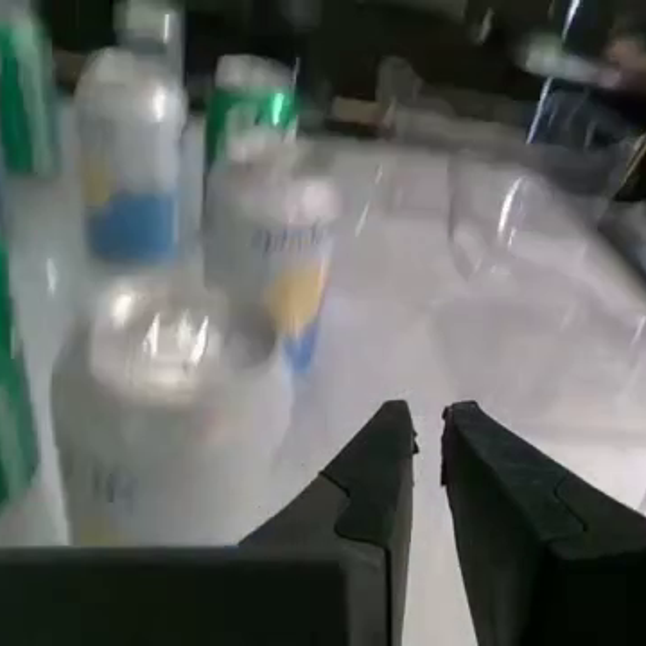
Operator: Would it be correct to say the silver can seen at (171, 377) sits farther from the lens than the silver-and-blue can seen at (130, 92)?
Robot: no
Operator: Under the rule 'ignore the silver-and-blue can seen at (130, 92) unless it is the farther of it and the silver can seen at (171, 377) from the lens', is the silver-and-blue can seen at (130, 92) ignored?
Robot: no
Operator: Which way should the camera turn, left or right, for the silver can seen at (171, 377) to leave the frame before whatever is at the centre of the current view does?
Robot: right
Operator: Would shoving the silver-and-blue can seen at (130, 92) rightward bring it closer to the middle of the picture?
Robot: yes
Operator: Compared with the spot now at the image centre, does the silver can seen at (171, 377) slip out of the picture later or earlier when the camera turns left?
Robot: later
